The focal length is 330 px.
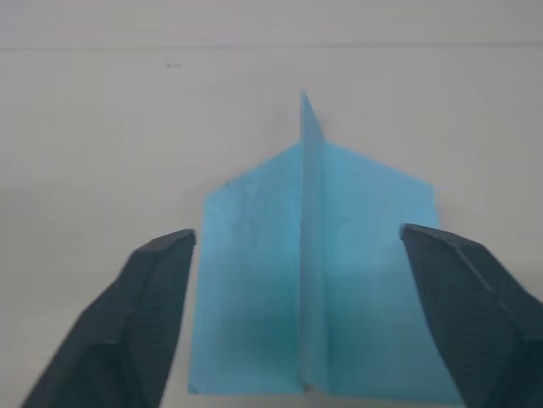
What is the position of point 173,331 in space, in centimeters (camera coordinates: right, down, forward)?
(-2.3, 3.1, 7.9)

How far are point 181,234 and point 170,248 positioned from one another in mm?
16

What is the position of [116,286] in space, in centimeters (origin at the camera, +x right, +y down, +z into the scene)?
(-3.1, 1.7, 6.7)

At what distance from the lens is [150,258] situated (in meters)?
0.074

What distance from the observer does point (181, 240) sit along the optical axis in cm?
9.2

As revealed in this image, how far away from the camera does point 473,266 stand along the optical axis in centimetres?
6.8

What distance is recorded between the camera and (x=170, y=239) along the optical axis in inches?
3.56

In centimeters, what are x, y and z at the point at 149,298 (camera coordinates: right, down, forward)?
(-2.5, 2.0, 6.7)

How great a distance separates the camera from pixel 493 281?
2.56 inches

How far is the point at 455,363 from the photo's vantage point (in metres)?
0.072

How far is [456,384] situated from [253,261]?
7.1cm

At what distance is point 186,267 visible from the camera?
93 millimetres

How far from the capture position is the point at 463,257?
71 mm

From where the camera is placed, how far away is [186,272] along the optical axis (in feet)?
0.303
